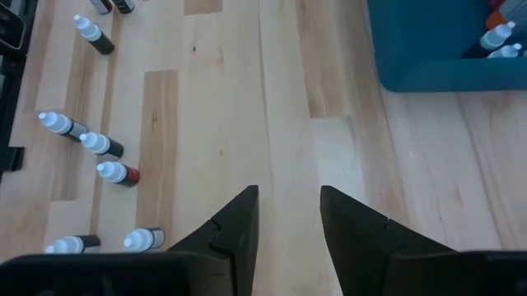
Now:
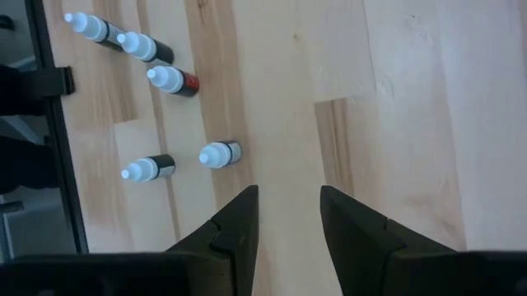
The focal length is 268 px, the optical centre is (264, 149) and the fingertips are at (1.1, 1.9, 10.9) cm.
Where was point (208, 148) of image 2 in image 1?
[134, 233]
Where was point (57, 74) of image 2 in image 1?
[8, 152]
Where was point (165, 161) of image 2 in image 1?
[92, 241]
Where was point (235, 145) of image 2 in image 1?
[159, 232]
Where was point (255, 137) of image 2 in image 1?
[179, 225]
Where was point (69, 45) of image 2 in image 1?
[30, 131]
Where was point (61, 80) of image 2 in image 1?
[10, 157]
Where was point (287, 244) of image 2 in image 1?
out of view
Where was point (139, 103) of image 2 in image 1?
[81, 186]
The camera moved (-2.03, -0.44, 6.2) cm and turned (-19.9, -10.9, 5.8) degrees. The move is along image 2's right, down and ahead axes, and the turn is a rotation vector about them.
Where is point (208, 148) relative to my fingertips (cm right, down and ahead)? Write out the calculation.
Same point in image 1: (134, 233)
Lens distortion: small
Without the rotation = (134, 233) rotated by (19.9, 10.9, -5.8) degrees = (201, 144)
Parallax in x = 201 - 208 = -7 px, too small to triangulate
Depth by eye ~ 17.8 cm
Right of the camera = (x - centre x) * depth / focal length = (208 - 264) * 17.8 / 268 = -3.7 cm
Down from the camera = (y - centre y) * depth / focal length = (148 - 149) * 17.8 / 268 = -0.1 cm
From the fingertips = (right, down, depth) - fingertips = (-3.7, -0.1, 17.8) - (1.1, 1.9, 10.9) = (-4.8, -2.0, 6.9) cm
Between the fingers? no
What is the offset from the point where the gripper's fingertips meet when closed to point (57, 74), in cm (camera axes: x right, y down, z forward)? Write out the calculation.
Same point in image 1: (8, 152)
Lens distortion: small
Without the rotation = (8, 152) rotated by (19.9, 10.9, -5.8) degrees = (81, 83)
Parallax in x = 81 - 57 = 24 px
Pixels from centre = 81 - 264 = -183 px
Depth = (focal length * move right - pixels from centre * move ahead) / parallax = (268 * (-2.03) - (-183) * 6.2) / 24 = (-544.04 - (-1134.6)) / 24 = 590.56 / 24 = 24.6 cm
Right of the camera ~ -19.3 cm
Down from the camera ~ -7.0 cm
From the fingertips = (right, down, depth) - fingertips = (-19.3, -7.0, 24.6) - (1.1, 1.9, 10.9) = (-20.4, -8.9, 13.7) cm
Between the fingers? no
